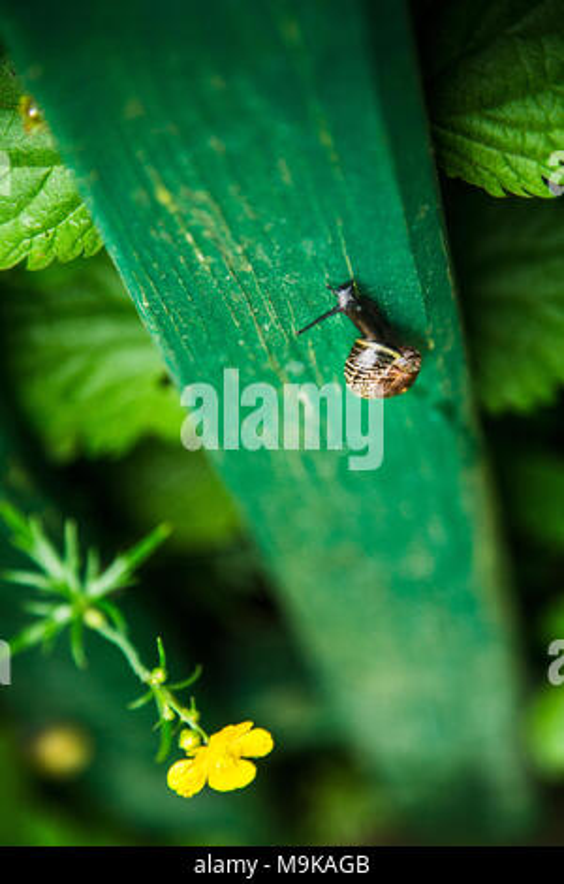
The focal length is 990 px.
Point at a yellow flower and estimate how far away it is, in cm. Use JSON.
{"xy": [220, 760], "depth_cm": 17.6}
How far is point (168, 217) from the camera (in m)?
0.154
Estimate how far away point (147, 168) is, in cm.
14.7
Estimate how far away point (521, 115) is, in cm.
16.9
